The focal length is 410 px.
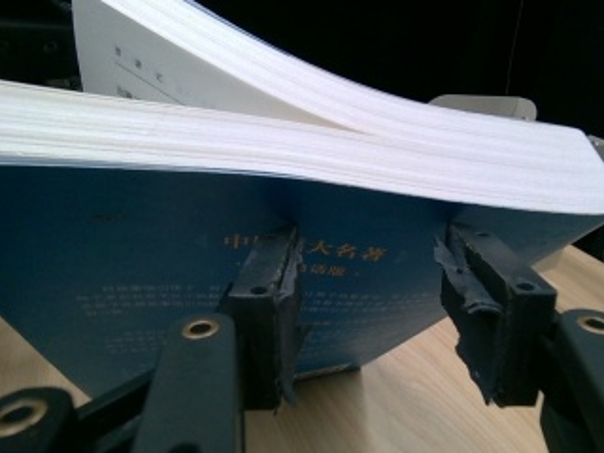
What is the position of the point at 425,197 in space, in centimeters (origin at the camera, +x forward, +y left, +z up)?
(11.4, -3.5, 0.8)

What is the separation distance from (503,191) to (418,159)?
0.03 meters

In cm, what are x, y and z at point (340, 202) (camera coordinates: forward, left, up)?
(11.5, -1.1, 0.7)

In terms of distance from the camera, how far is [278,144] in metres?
0.11

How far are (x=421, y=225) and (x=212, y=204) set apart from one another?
0.213ft

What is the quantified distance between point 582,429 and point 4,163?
11.6 centimetres

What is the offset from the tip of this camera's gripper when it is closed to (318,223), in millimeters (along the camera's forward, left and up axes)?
(10, 14, 9)

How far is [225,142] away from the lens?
106 mm

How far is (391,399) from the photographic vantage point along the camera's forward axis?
28.5 centimetres

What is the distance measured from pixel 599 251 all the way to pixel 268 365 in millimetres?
1932

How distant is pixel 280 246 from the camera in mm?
88

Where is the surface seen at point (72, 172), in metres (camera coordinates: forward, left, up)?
(0.093, 0.050, 0.012)

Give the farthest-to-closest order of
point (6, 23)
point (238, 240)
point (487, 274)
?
1. point (6, 23)
2. point (238, 240)
3. point (487, 274)

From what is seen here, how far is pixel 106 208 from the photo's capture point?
0.10m

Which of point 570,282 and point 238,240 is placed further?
point 570,282

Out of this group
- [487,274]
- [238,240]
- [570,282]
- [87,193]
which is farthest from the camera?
[570,282]

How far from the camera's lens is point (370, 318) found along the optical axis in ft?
0.66

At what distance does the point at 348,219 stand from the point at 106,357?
136mm

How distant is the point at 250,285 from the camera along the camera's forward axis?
0.07m

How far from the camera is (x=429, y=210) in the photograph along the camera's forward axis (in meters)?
0.12

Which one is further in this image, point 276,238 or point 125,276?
point 125,276

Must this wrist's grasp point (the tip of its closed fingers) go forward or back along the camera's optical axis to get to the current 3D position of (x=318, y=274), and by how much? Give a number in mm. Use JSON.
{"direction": "forward", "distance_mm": 39}

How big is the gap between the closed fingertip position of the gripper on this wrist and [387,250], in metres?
0.03

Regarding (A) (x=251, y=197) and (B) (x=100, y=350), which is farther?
(B) (x=100, y=350)

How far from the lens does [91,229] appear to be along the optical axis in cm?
11.1

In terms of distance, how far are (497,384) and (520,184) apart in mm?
78

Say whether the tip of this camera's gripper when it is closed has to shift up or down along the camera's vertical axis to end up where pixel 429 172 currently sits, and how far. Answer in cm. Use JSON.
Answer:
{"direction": "up", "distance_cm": 2.5}
